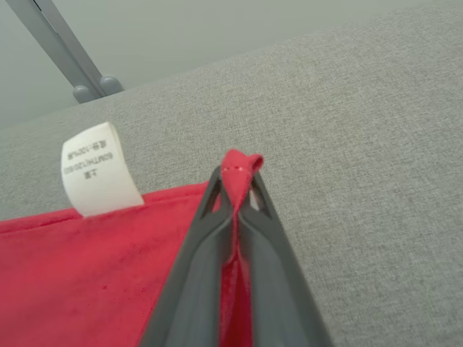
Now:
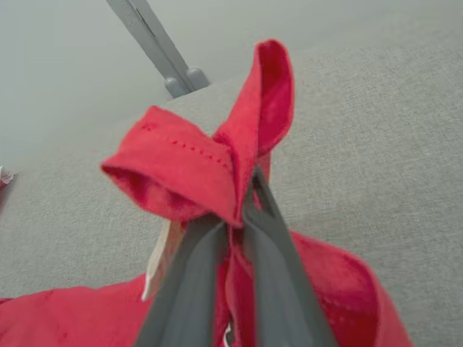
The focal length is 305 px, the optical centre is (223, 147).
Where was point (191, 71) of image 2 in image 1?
[105, 79]
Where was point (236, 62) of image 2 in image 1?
[158, 74]
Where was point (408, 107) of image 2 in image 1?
[315, 138]
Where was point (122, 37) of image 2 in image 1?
[19, 34]
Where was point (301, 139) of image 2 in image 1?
[181, 176]
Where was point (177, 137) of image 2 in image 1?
moved
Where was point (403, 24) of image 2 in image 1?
[320, 39]
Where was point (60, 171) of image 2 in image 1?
out of view
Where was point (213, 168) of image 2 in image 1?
moved
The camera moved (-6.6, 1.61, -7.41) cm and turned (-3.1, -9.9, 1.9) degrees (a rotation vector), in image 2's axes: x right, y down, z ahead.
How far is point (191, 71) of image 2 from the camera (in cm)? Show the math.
Same point in image 1: (105, 79)
Lens distortion: small
Corrected for the turn = (105, 79) rotated by (3.1, 9.9, -1.9) degrees = (159, 68)
Disparity in x = 159 - 191 = -32 px
Pixels from centre = 159 - 223 = -64 px
Depth = (focal length × move right - pixels from centre × move ahead) / disparity = (305 × (-6.6) - (-64) × (-7.41)) / (-32) = (-2013 - 474.24) / (-32) = -2487.24 / (-32) = 77.7 cm
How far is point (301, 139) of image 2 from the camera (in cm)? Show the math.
Same point in image 1: (181, 176)
Lens distortion: small
Corrected for the turn = (181, 176) rotated by (3.1, 9.9, -1.9) degrees = (235, 160)
Disparity in x = 235 - 301 = -66 px
Pixels from centre = 235 - 223 = 12 px
Depth = (focal length × move right - pixels from centre × move ahead) / disparity = (305 × (-6.6) - 12 × (-7.41)) / (-66) = (-2013 - (-88.92)) / (-66) = -1924.08 / (-66) = 29.2 cm
